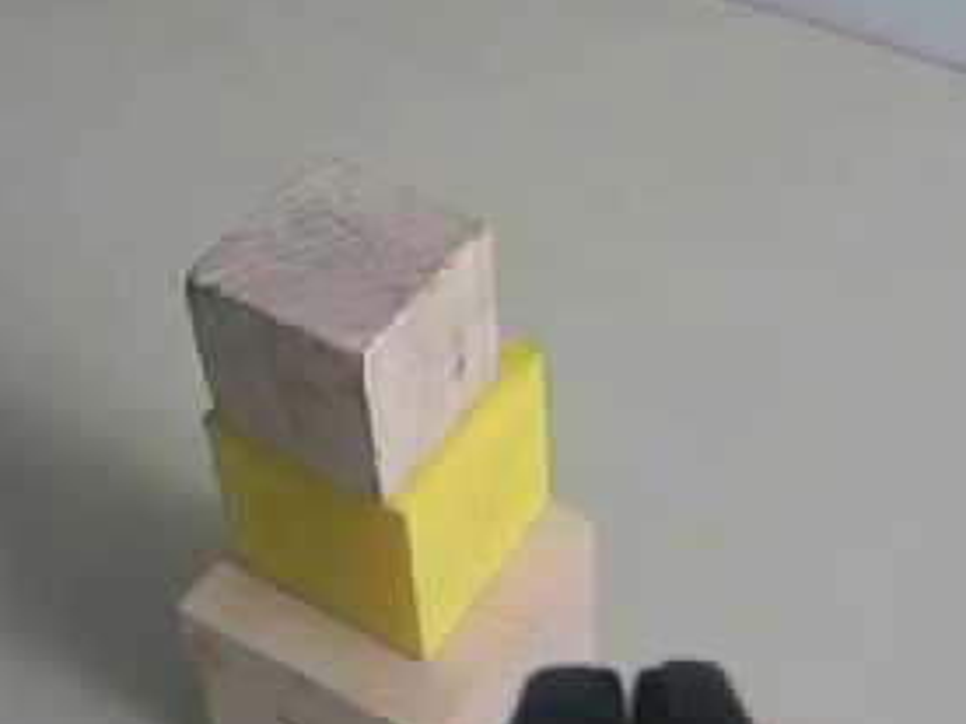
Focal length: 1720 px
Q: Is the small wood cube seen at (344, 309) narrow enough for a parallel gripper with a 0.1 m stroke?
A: Yes
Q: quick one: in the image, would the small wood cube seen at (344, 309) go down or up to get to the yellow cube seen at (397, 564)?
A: Down
